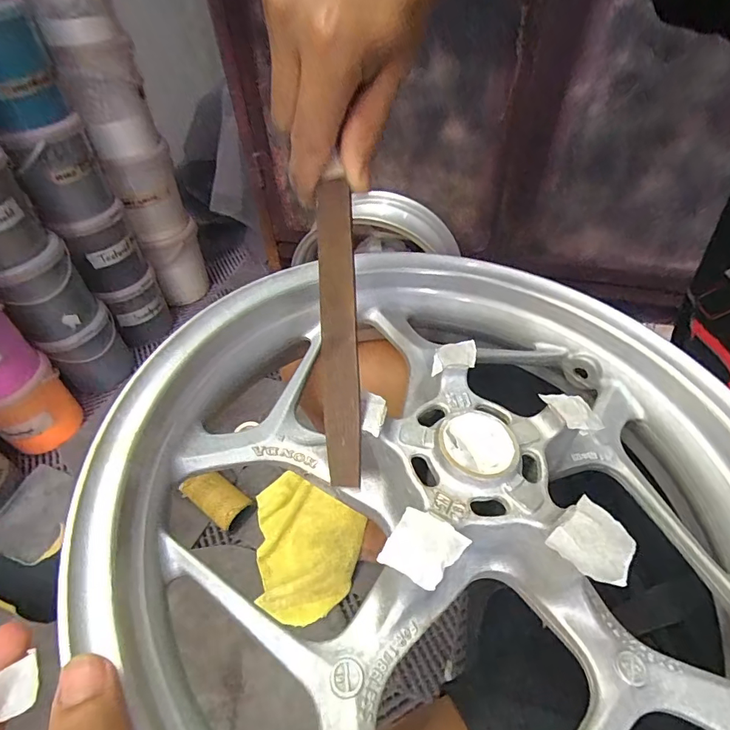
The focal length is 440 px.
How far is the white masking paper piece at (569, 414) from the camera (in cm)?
25.0
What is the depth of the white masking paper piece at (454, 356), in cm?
27.0
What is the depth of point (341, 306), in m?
0.225
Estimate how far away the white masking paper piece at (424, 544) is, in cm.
18.9
